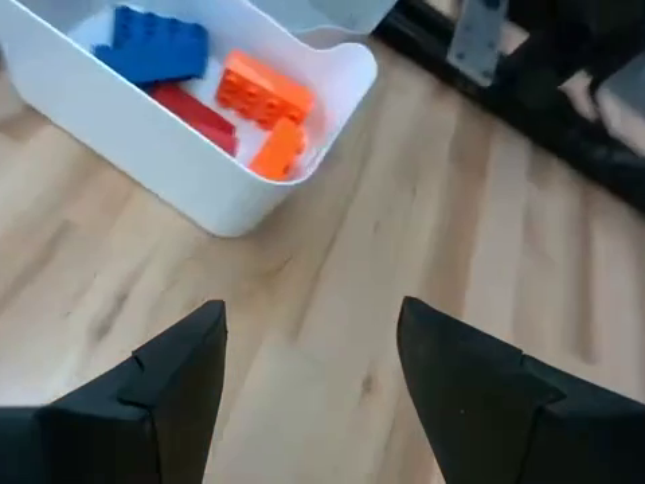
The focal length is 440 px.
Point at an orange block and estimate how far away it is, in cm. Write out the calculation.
Position in the image: (258, 93)
Opposite edges: (223, 74), (304, 118)
Apparent size = sqrt((304 - 223)^2 + (118 - 74)^2) = 92 px
Actual size: about 6.2 cm
Depth = focal length * actual size / apparent size = 440 * 6.2 / 92 = 29.7 cm
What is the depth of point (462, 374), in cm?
7.6
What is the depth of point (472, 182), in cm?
38.7
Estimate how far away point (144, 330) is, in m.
0.234
